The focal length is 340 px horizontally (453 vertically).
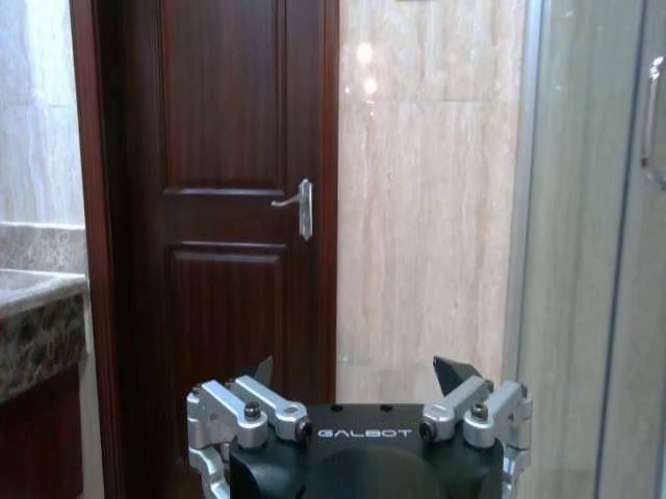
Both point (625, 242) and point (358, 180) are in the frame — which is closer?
point (625, 242)

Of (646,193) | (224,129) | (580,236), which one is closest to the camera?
(646,193)

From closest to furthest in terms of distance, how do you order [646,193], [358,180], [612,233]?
[646,193] → [612,233] → [358,180]

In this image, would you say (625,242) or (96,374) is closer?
(625,242)

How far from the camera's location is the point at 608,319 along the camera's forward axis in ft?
2.059

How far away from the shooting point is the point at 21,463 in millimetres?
1017

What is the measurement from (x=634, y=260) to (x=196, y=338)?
4.064 feet

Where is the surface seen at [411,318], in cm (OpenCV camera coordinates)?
(22.4, 14.8, 105.1)

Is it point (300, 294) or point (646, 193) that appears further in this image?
point (300, 294)

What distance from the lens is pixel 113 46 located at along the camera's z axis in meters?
1.113

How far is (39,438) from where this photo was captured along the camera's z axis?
41.66 inches

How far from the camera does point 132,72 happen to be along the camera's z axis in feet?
3.799

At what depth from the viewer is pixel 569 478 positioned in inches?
28.43

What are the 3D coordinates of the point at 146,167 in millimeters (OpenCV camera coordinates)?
(-674, -227, 1187)

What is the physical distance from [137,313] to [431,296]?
1.042 metres

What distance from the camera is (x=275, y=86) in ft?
3.677

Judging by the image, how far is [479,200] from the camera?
99.8 centimetres

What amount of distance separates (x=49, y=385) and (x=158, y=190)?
22.20 inches

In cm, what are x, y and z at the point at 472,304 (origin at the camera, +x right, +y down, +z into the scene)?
(40.4, 11.2, 102.8)

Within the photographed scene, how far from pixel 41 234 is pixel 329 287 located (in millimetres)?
971

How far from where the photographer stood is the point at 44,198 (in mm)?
1129

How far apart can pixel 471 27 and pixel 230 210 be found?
860mm

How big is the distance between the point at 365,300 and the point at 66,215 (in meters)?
1.014
